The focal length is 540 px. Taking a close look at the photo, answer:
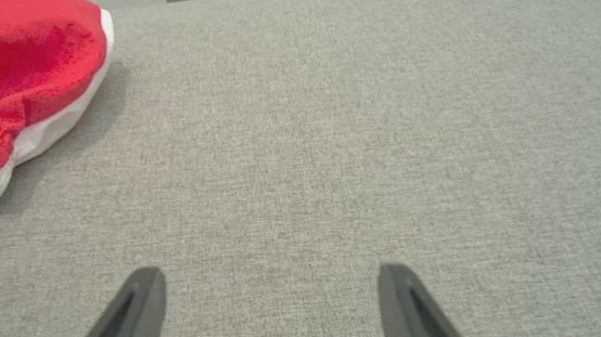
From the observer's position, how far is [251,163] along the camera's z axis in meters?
0.251

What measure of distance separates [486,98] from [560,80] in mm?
45

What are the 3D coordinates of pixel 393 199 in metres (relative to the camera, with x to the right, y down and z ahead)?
(0.039, 0.014, 0.231)

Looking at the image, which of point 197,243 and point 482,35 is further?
point 482,35

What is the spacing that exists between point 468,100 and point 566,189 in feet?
0.236

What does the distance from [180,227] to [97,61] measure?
0.337 feet

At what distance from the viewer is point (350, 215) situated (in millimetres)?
225

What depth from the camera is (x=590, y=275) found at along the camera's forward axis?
202 millimetres

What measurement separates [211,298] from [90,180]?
0.304 ft

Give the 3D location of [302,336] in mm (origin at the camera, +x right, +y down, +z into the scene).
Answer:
(1, 59, 182)

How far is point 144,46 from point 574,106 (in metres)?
0.253

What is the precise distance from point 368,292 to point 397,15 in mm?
236

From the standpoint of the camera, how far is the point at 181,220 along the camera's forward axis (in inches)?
8.76

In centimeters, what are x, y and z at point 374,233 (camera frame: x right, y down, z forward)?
(3.0, 2.7, 21.7)

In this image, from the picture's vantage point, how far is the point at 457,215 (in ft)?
0.737

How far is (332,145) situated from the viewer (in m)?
0.259

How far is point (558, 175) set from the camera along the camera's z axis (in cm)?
24.3

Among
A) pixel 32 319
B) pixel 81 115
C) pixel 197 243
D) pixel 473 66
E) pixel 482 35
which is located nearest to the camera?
pixel 32 319

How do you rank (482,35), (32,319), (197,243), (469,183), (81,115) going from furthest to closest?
(482,35) → (81,115) → (469,183) → (197,243) → (32,319)

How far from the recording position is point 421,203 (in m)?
0.230

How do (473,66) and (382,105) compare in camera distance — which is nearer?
(382,105)

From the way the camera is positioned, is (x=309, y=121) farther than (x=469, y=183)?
Yes

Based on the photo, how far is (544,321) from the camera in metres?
0.188
